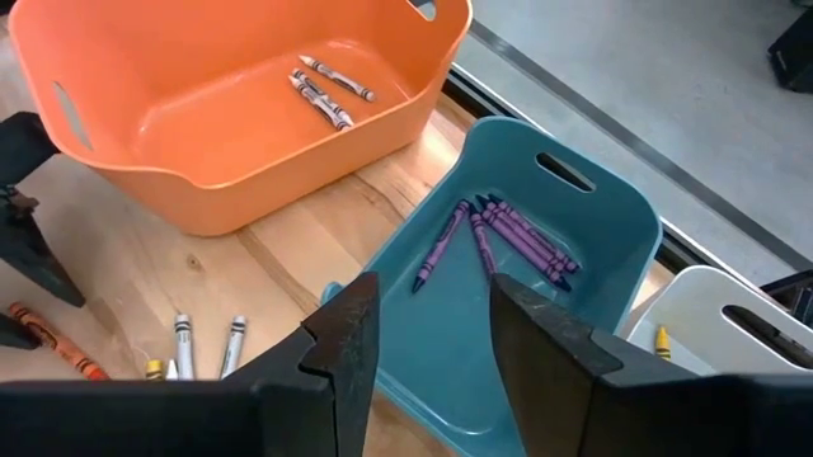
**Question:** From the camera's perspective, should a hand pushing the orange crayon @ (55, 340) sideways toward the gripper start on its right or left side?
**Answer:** Left.

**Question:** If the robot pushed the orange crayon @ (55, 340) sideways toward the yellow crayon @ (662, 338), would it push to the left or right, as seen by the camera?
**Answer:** Right.

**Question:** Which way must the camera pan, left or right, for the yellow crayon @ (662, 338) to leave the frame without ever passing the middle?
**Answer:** Left.

